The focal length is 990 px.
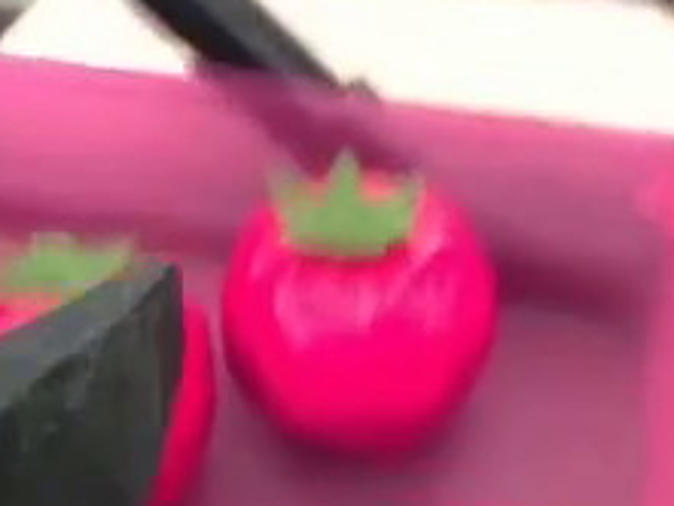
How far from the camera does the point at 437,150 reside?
27.2 cm

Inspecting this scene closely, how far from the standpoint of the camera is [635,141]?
246 mm

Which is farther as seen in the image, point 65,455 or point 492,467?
point 492,467

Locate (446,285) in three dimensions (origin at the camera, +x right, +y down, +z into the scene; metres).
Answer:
(0.027, 0.007, 0.244)

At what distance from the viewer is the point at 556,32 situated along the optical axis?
406 mm

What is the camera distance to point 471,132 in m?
0.265

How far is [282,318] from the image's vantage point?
0.796 feet

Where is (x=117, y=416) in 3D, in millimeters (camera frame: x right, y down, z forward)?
(-19, 14, 94)

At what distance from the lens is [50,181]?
0.311 m

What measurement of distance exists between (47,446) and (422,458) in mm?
190

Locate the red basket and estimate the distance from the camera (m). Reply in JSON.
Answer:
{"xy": [657, 254], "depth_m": 0.257}

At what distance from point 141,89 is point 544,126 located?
11.4cm

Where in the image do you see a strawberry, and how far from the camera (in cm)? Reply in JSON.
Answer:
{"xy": [358, 306], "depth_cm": 23.9}

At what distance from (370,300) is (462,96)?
163 millimetres

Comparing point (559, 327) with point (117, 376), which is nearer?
point (117, 376)

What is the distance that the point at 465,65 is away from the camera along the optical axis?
39.3cm

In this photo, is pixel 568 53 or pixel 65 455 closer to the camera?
pixel 65 455

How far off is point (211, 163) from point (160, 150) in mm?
16

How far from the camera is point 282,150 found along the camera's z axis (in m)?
0.285
